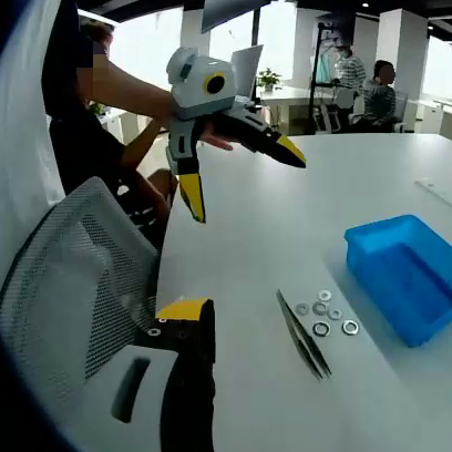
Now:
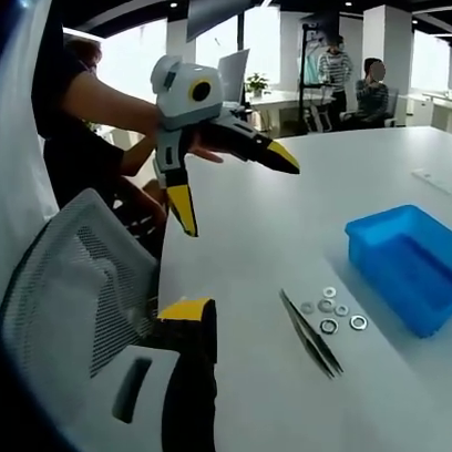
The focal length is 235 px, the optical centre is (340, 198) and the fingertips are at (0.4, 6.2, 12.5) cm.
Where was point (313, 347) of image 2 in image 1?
[305, 349]
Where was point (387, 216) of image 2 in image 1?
[387, 225]
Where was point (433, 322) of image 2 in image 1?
[424, 333]
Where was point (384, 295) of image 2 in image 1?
[378, 302]
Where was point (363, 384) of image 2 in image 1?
[353, 389]
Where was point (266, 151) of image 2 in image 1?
[275, 144]
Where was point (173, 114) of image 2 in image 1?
[187, 105]
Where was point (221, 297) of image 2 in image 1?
[218, 296]
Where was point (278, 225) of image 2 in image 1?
[281, 224]
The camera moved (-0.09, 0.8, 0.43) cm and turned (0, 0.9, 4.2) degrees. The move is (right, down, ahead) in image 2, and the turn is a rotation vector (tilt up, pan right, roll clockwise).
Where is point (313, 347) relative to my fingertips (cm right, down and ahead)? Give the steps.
In image 1: (305, 349)
Lens distortion: too large to triangulate
Estimated depth ≈ 19.5 cm
Right of the camera ≈ -2.6 cm
Down from the camera ≈ 14.5 cm
From the fingertips = (right, down, depth) - fingertips = (-2.6, 14.5, 19.5) - (0.4, 6.2, 12.5) = (-3.0, 8.3, 7.0) cm
Between the fingers? no
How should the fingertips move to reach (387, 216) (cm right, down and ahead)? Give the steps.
In image 1: (387, 225)
Lens distortion: small
Corrected for the turn = (387, 225) rotated by (0, -0.9, -4.2) degrees = (385, 222)
Shift in y = 222 - 216 = 6 px, too small to triangulate
Estimated depth ≈ 32.4 cm
Right of the camera = (x - centre x) · depth / focal length = (387 - 340) · 32.4 / 235 = 6.5 cm
Down from the camera = (y - centre y) · depth / focal length = (216 - 198) · 32.4 / 235 = 2.5 cm
From the fingertips = (right, down, depth) - fingertips = (6.5, 2.5, 32.4) - (0.4, 6.2, 12.5) = (6.1, -3.7, 19.9) cm
Between the fingers? no
